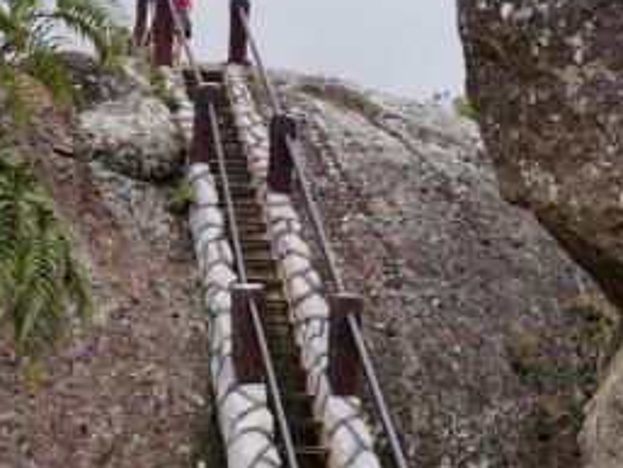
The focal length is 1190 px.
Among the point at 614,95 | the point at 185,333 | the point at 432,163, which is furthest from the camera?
the point at 432,163

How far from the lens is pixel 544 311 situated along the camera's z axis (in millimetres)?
12891

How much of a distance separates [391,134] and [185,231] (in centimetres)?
368

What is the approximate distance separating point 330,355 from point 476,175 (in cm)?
596

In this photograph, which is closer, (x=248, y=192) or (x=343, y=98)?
(x=248, y=192)

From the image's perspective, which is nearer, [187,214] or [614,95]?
[614,95]

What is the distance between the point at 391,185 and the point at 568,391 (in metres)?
3.29

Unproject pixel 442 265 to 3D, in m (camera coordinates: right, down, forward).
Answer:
(1.39, 0.35, 12.89)

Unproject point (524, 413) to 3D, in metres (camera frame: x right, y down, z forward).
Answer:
(2.06, 1.74, 11.61)

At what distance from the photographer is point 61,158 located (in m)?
12.7

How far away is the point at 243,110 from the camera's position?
1431 centimetres

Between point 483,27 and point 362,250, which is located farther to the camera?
point 362,250

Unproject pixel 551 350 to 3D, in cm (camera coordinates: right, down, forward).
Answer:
(246, 121, 1242)

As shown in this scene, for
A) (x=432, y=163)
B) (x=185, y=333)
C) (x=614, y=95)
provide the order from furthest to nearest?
1. (x=432, y=163)
2. (x=185, y=333)
3. (x=614, y=95)

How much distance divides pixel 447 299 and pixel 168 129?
379cm

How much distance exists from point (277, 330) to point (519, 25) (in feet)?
15.6

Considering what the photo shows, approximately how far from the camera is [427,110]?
56.7ft

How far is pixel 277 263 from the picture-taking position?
459 inches

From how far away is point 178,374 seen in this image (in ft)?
35.6

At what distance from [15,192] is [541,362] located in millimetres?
8294

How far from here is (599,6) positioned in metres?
6.47

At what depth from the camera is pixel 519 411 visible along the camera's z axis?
38.1 feet

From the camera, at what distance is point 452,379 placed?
11612mm
